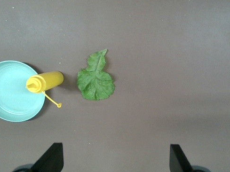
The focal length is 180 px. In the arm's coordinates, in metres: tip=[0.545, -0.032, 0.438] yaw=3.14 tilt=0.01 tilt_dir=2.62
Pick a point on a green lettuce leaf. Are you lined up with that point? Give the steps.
Green lettuce leaf: at (96, 79)
Spot straight below the gripper: (123, 83)
Offset right in the image: about -0.089 m
Offset up in the image: about 0.017 m
Image right, in the arm's axes = (cos(yaw), sin(yaw)) = (cos(3.14), sin(3.14)) = (-1.000, 0.002)
Image up, in the arm's axes = (-sin(yaw), cos(yaw)) = (-0.002, -1.000)
Move = offset right * image right + offset up * image up = -0.089 * (-1.000, 0.002) + 0.017 * (-0.002, -1.000) = (0.089, -0.017) m
Target = tip + move = (0.545, -0.032) + (0.089, -0.017) = (0.634, -0.049) m
Distance to move = sqrt(0.089^2 + (-0.017)^2) = 0.091 m
Lined up (within 0.02 m)? 0.091 >= 0.02, so no
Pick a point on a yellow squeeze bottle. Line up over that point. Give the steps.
Yellow squeeze bottle: at (45, 81)
Spot straight below the gripper: (123, 83)
Offset right in the image: about -0.197 m
Offset up in the image: about 0.027 m
Image right, in the arm's axes = (cos(yaw), sin(yaw)) = (cos(3.14), sin(3.14)) = (-1.000, 0.002)
Image up, in the arm's axes = (-sin(yaw), cos(yaw)) = (-0.002, -1.000)
Move = offset right * image right + offset up * image up = -0.197 * (-1.000, 0.002) + 0.027 * (-0.002, -1.000) = (0.197, -0.027) m
Target = tip + move = (0.545, -0.032) + (0.197, -0.027) = (0.742, -0.059) m
Distance to move = sqrt(0.197^2 + (-0.027)^2) = 0.199 m
Lined up to begin with (within 0.02 m)? 0.199 >= 0.02, so no
